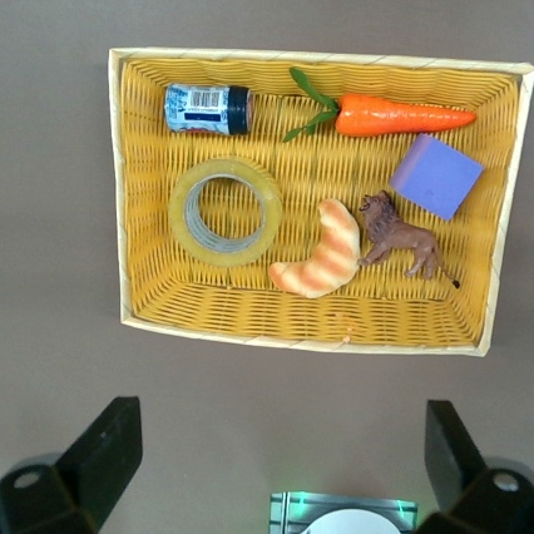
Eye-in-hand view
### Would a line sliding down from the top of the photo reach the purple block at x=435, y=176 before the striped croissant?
yes

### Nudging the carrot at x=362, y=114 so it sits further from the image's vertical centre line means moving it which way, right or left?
right

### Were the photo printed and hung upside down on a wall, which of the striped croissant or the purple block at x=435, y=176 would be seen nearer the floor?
the purple block

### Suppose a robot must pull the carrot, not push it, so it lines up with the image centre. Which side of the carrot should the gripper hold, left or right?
left

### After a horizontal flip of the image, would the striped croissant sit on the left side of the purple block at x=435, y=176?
no

